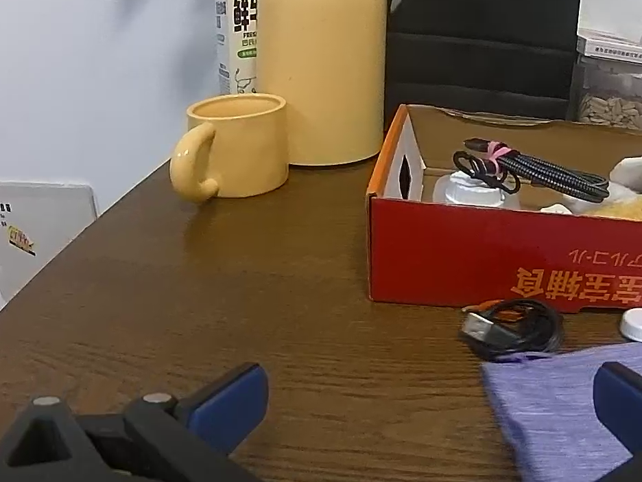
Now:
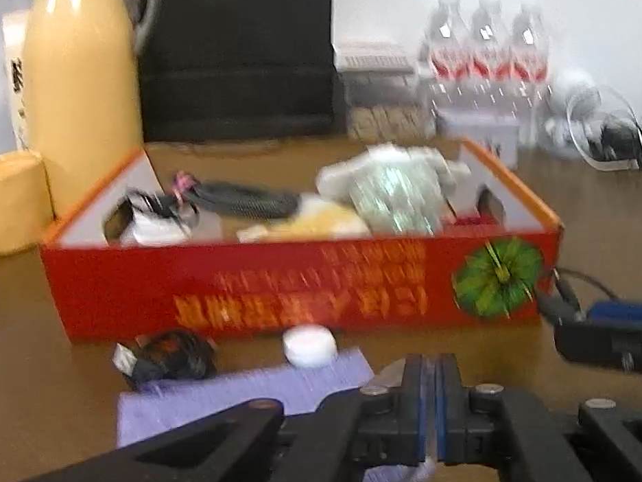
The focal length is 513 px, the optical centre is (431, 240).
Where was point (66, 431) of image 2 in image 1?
[408, 400]
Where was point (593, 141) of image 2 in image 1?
out of view
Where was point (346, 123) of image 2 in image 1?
[579, 108]
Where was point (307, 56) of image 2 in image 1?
[550, 38]
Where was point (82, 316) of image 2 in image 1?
[400, 275]
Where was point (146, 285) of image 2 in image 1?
[492, 250]
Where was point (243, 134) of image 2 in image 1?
[478, 105]
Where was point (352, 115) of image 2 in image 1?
[588, 101]
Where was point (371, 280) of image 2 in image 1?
out of view
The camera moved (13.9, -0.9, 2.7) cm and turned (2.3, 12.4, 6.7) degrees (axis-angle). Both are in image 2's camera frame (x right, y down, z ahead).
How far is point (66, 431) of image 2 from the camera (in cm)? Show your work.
Match in image 1: (408, 400)
Lens distortion: too large to triangulate
Depth ≈ 20.6 cm
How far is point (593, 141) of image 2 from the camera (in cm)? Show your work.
Match in image 1: out of view, so can't triangulate
Depth ≈ 79.4 cm
